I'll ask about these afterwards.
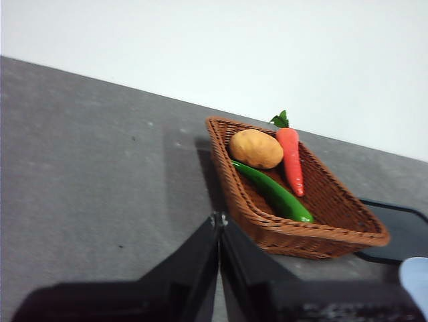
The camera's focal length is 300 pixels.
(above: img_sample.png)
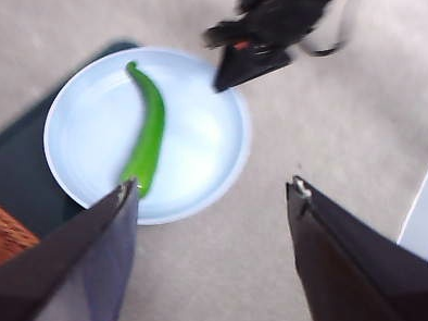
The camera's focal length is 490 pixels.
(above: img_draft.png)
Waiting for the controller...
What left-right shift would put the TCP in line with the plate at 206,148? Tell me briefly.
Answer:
Roughly 0.9 centimeters left.
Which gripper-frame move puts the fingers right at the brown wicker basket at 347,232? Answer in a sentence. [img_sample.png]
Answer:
The fingertips need to go 13.9 centimeters right, 11.5 centimeters down and 16.6 centimeters forward.
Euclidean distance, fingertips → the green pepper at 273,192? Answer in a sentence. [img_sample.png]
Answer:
The gap is 29.2 centimeters.
